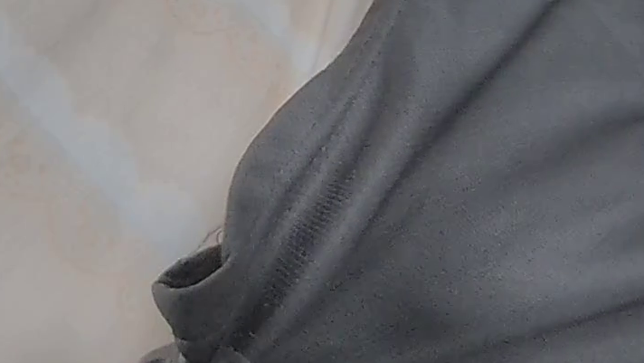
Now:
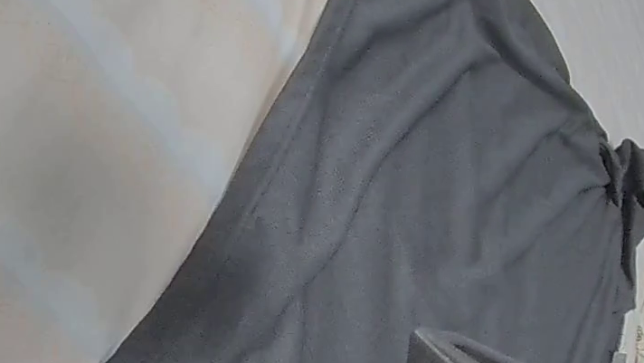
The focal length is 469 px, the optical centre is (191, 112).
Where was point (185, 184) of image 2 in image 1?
[144, 263]
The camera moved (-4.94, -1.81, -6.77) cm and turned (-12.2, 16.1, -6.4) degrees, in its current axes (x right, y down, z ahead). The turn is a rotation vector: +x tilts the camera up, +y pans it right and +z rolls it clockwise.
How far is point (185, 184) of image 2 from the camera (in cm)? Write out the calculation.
Same point in image 1: (144, 263)
Lens distortion: small
Corrected for the turn = (144, 263) rotated by (12.2, -16.1, 6.4) degrees = (-4, 151)
Shift in x = -4 − 185 = -189 px
Pixels from centre = -4 − 191 = -195 px
Depth = (focal length × move right − pixels from centre × move ahead) ÷ shift = (469 × (-4.94) − (-195) × (-6.77)) ÷ (-189) = (-2316.86 − 1320.15) ÷ (-189) = -3637.01 ÷ (-189) = 19.2 cm
